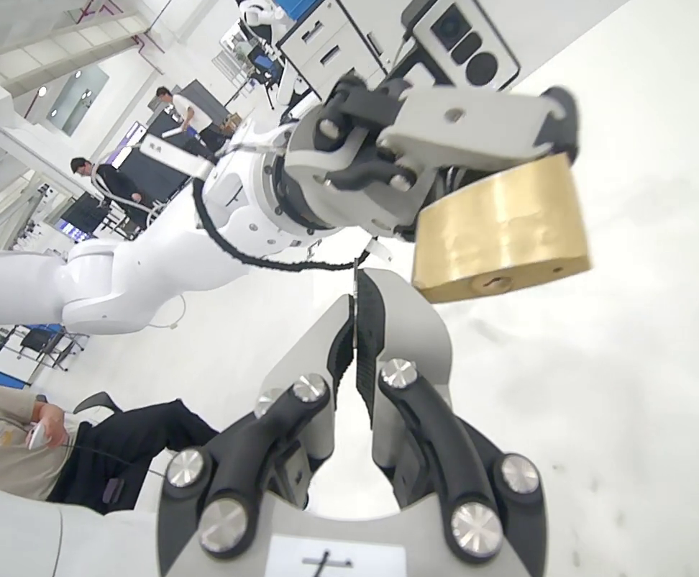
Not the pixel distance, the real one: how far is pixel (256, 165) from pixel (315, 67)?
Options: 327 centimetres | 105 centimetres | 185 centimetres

185 centimetres

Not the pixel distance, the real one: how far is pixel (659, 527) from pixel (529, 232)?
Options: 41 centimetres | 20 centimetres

20 centimetres

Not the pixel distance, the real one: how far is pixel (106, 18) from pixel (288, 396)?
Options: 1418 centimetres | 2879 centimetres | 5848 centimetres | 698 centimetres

698 centimetres

